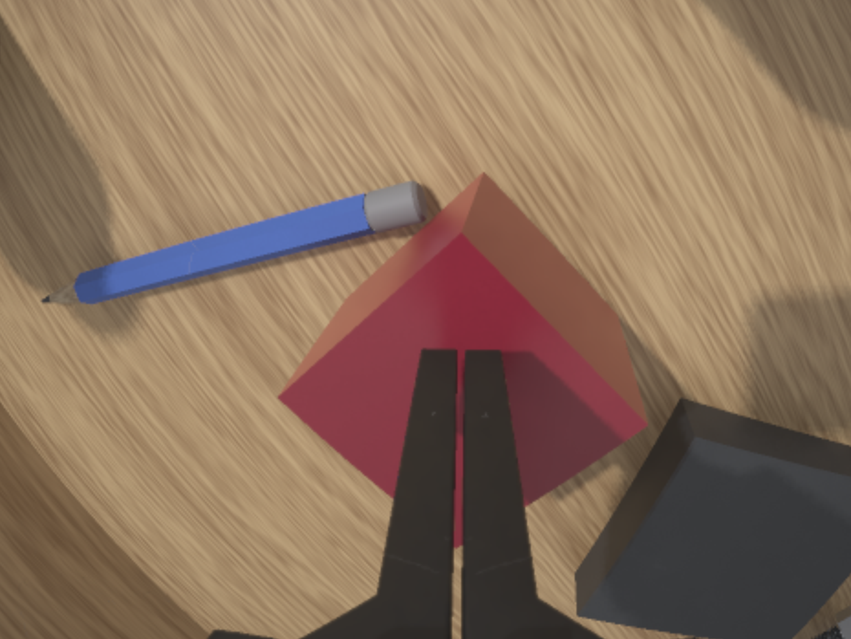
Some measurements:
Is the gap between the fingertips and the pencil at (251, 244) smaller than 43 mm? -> no
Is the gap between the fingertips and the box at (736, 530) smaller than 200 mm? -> yes
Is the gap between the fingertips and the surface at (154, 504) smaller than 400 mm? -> yes
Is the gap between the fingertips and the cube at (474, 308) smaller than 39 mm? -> yes
